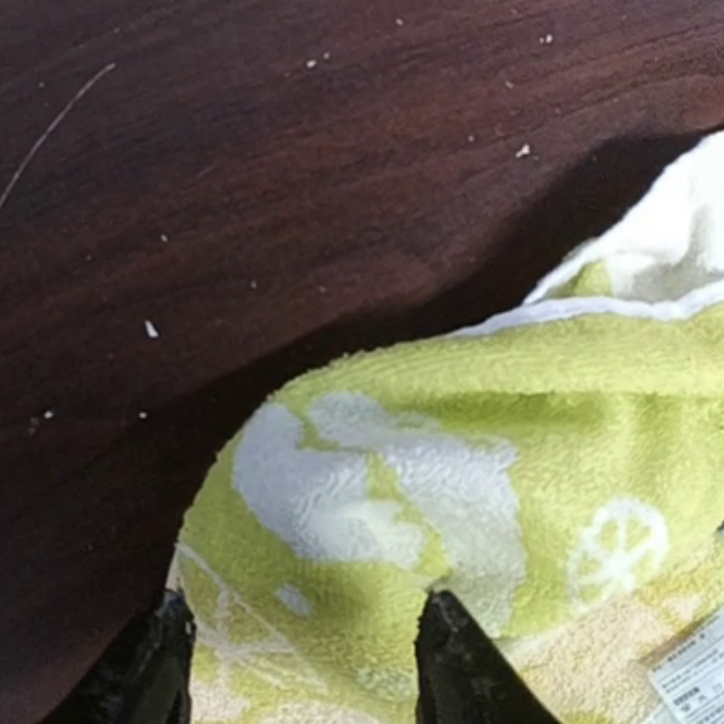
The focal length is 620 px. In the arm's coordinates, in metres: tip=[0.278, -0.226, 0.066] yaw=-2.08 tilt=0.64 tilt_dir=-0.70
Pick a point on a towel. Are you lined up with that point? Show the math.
Towel: at (546, 462)
Going straight down, the gripper lands at: (287, 591)
Offset right in the picture ≈ 0.055 m
Offset up in the picture ≈ 0.025 m
Picture right, in the arm's axes = (cos(yaw), sin(yaw)) = (cos(-2.08), sin(-2.08)) = (-0.487, -0.873)
Picture up, in the arm's axes = (-sin(yaw), cos(yaw)) = (0.873, -0.487)
Move = offset right × picture right + offset up × picture up = 0.055 × (-0.487, -0.873) + 0.025 × (0.873, -0.487) = (-0.005, -0.060) m
Target = tip + move = (0.278, -0.226) + (-0.005, -0.060) = (0.273, -0.286) m
Distance to move = √((-0.005)² + (-0.060)²) = 0.060 m
Lined up (within 0.02 m)? 0.060 ≥ 0.02, so no
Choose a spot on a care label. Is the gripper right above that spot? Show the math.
Care label: at (713, 678)
Going straight down, the gripper lands at: (287, 591)
Offset right in the picture ≈ 0.122 m
Offset up in the picture ≈ -0.045 m
Picture right, in the arm's axes = (cos(yaw), sin(yaw)) = (cos(-2.08), sin(-2.08)) = (-0.487, -0.873)
Picture up, in the arm's axes = (-sin(yaw), cos(yaw)) = (0.873, -0.487)
Move = offset right × picture right + offset up × picture up = 0.122 × (-0.487, -0.873) + (-0.045) × (0.873, -0.487) = (-0.099, -0.085) m
Target = tip + move = (0.278, -0.226) + (-0.099, -0.085) = (0.179, -0.311) m
Distance to move = √((-0.099)² + (-0.085)²) = 0.130 m
Lined up (within 0.02 m)? 0.130 ≥ 0.02, so no
